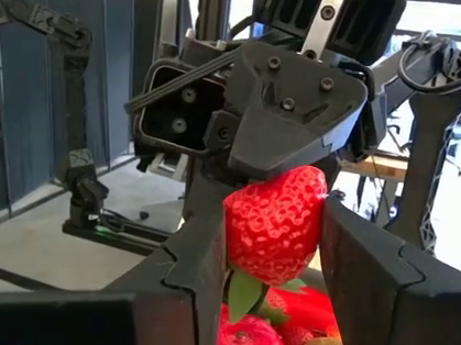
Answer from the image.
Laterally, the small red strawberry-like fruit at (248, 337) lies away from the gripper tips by 0.008 m left.
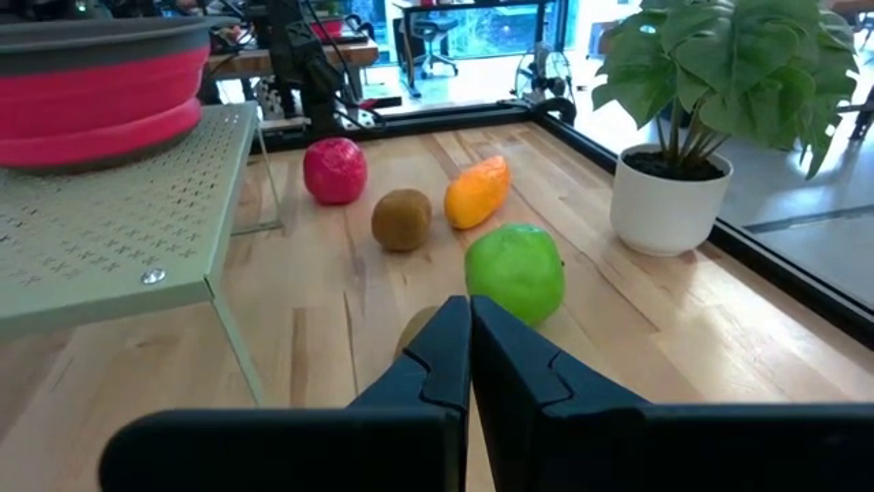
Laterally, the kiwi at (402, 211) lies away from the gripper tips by 0.041 m left.
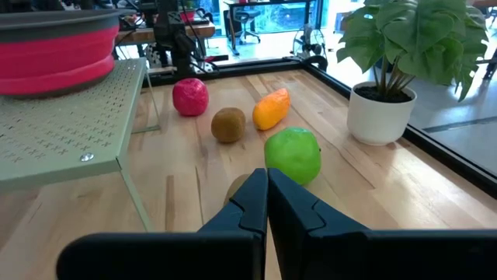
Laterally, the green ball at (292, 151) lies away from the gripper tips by 0.045 m right.
